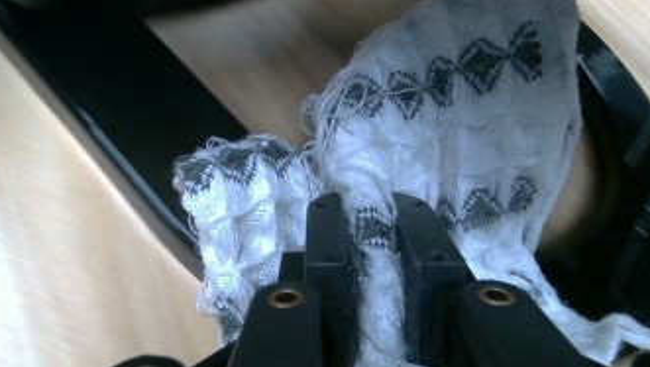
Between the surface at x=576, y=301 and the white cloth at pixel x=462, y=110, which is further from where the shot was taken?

The surface at x=576, y=301.

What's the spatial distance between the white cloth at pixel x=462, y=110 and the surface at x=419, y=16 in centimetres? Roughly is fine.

Around 3 cm.

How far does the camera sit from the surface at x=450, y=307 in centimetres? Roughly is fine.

Around 7 cm.

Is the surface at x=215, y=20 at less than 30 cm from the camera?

Yes.

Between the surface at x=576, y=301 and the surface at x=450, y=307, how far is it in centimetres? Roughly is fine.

Around 9 cm.

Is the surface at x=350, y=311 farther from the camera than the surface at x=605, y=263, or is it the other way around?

The surface at x=605, y=263.

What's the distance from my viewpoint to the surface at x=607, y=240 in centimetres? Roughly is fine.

Around 17 cm.

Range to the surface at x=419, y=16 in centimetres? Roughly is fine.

Around 12 cm.

